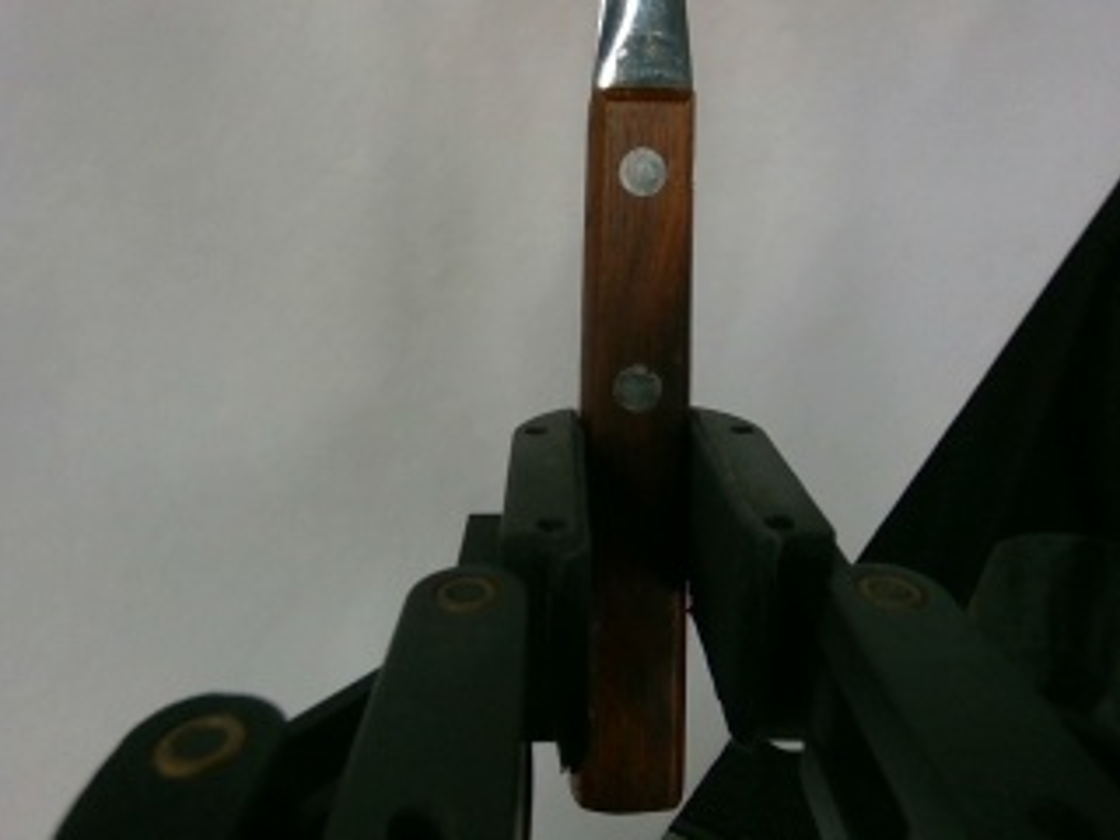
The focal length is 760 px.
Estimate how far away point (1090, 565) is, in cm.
22.7
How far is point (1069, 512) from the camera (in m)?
0.229
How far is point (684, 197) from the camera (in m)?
0.083
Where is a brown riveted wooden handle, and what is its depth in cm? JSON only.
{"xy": [638, 236], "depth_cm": 8.3}
